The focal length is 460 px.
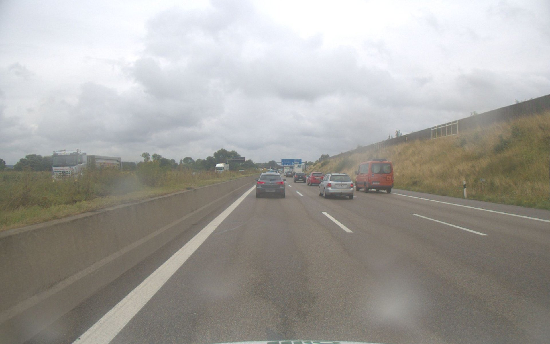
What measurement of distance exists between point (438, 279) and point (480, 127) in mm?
51199

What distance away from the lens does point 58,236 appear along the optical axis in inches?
196

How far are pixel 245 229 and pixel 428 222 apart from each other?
20.1 ft

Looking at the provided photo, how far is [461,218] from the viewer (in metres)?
16.0

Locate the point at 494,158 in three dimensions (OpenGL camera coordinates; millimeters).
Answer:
(19335, 920, -41640)

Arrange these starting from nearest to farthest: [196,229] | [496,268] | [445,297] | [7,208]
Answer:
[445,297] → [7,208] → [496,268] → [196,229]

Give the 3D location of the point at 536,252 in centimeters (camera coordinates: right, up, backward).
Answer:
(514, -158, -924)

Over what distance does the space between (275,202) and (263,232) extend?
11491 millimetres

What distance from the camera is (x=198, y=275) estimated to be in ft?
22.4

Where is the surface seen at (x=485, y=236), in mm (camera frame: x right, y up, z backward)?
(5065, -1580, -11380)

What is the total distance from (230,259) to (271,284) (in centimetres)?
195

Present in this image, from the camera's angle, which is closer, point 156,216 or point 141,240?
point 141,240

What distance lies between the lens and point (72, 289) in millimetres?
5058

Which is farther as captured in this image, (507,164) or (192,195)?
(507,164)

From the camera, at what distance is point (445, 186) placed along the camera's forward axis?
37.3m

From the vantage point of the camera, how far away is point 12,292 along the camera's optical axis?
4002 mm

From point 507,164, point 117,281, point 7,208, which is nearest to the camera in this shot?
point 117,281

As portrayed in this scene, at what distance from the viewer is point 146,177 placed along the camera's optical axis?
16495mm

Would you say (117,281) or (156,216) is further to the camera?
(156,216)

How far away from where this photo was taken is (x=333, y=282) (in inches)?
257

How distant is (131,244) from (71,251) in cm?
216

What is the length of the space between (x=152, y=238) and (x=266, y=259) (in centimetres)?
217

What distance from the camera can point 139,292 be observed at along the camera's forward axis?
5819mm
